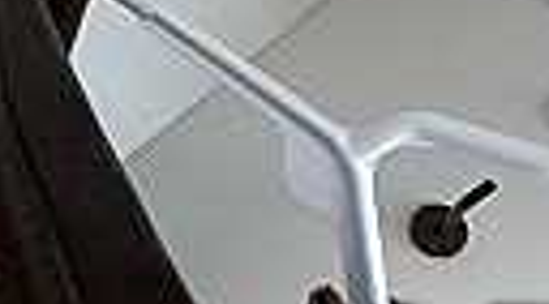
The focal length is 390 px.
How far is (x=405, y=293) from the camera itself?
28.2 centimetres

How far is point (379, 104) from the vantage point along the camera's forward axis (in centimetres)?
31.9

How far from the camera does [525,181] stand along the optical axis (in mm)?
293

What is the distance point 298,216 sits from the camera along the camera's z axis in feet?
1.017

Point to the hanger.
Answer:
(242,83)

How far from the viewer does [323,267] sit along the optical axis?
294 mm

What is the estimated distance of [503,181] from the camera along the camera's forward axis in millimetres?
295
